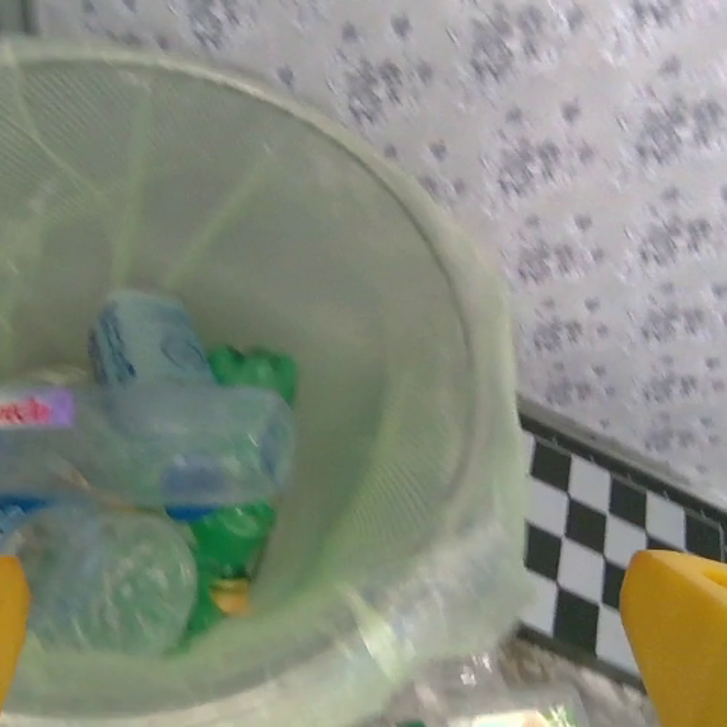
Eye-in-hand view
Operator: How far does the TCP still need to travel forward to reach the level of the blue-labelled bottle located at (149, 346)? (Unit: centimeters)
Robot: 23.7
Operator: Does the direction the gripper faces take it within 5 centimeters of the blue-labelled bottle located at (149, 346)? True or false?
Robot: False
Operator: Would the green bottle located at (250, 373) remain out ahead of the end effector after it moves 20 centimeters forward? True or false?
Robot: True
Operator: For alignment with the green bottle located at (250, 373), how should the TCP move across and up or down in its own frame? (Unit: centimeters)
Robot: 4.3 left / 9.2 down
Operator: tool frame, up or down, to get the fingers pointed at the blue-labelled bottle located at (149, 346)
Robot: down
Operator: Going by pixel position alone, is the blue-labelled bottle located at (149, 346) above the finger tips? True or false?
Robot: True
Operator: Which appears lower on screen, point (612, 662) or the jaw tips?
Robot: Point (612, 662)
